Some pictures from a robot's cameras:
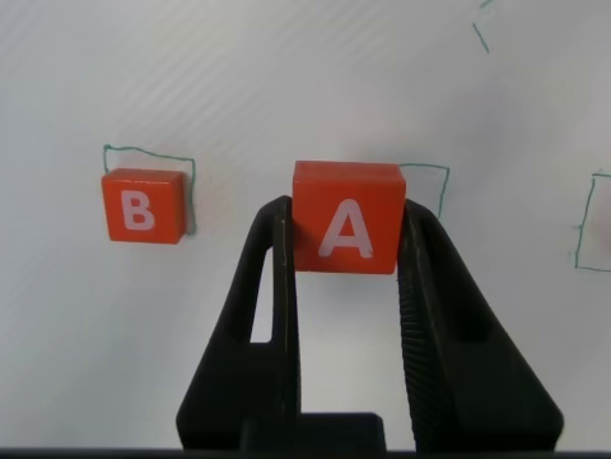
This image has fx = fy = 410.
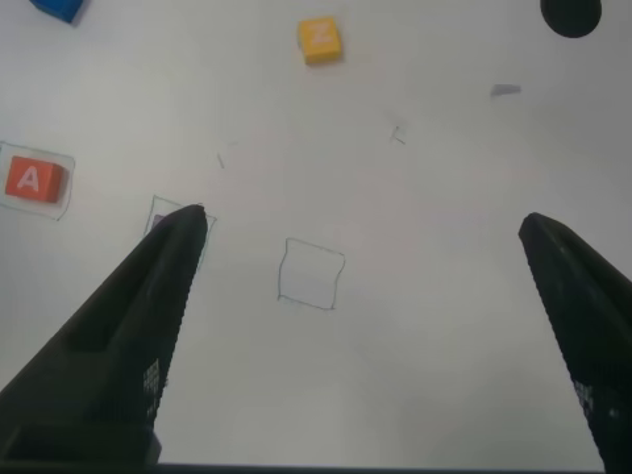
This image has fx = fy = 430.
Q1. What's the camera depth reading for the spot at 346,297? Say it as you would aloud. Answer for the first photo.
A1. twenty-one centimetres

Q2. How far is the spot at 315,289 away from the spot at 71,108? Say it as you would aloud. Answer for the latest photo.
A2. twenty-four centimetres

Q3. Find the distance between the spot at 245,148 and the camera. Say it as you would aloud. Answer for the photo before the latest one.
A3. eighteen centimetres

